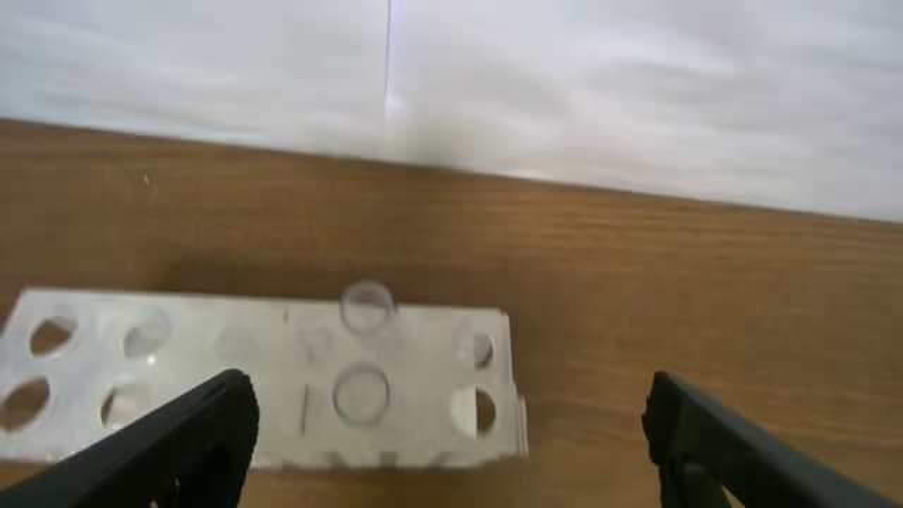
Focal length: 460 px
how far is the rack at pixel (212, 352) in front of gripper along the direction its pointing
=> Roughly 0.052 m
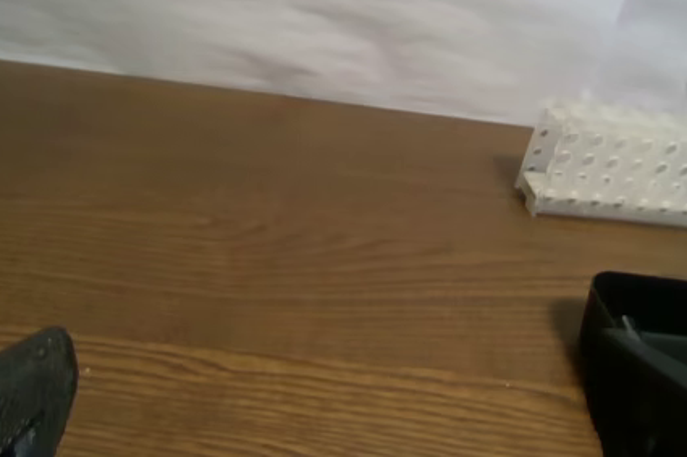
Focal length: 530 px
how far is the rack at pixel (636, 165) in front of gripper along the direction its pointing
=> Roughly 0.351 m
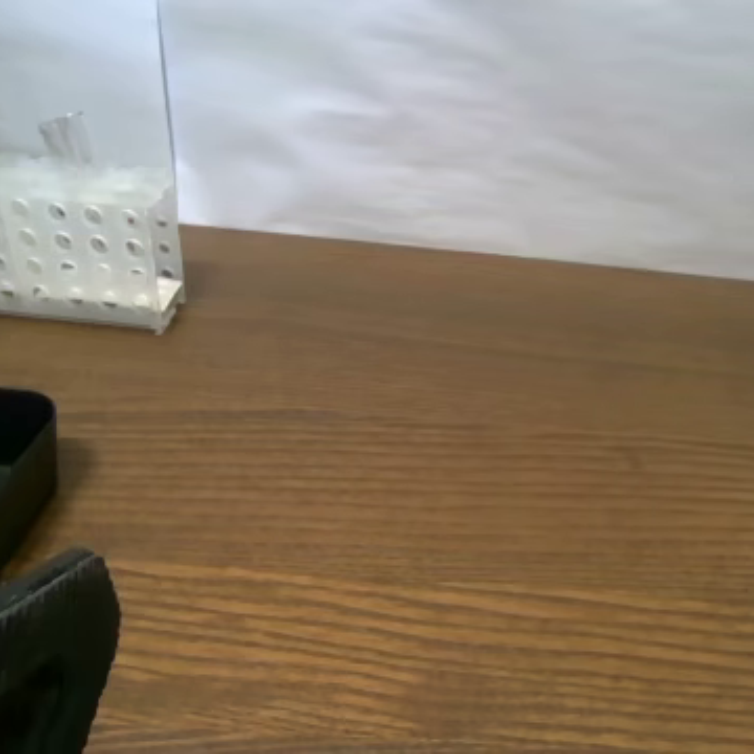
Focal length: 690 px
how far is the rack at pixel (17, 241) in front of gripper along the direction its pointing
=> Roughly 0.338 m
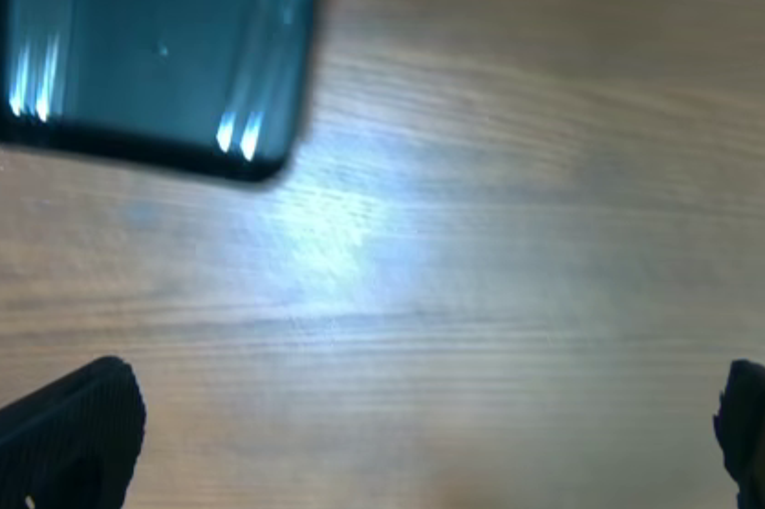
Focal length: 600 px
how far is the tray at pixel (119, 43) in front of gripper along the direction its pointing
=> Roughly 0.270 m
